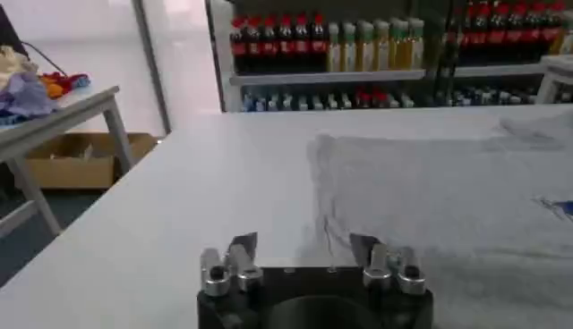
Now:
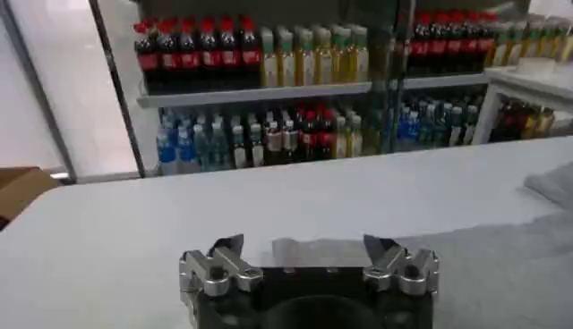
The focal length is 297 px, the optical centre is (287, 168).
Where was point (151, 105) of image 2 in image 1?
[239, 83]
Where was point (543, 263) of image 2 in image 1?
[476, 157]
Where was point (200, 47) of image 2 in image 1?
[279, 38]
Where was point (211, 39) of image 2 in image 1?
[288, 31]
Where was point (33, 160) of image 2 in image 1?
[145, 128]
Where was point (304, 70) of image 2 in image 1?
[364, 58]
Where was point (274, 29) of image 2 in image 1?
[340, 23]
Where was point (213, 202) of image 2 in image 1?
[284, 124]
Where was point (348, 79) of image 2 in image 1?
[404, 66]
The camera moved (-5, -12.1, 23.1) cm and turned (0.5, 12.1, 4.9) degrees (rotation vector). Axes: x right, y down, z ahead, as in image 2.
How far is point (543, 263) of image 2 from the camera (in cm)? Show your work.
Same point in image 1: (476, 157)
Lens distortion: small
Corrected for the turn = (476, 157) rotated by (-0.5, -12.1, -4.9) degrees = (396, 149)
Parallax in x = 396 - 543 = -147 px
Pixels from centre = 396 - 287 = 109 px
Depth = (focal length * move right - pixels from centre * move ahead) / parallax = (297 * (-5) - 109 * 23.1) / (-147) = (-1485 - 2517.9) / (-147) = -4002.9 / (-147) = 27.2 cm
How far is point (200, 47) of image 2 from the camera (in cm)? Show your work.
Same point in image 1: (279, 38)
Lens distortion: small
Corrected for the turn = (279, 38) rotated by (-0.5, -12.1, -4.9) degrees = (204, 41)
Parallax in y = 41 - 47 = -6 px, too small to triangulate
Depth by eye ≈ 104.4 cm
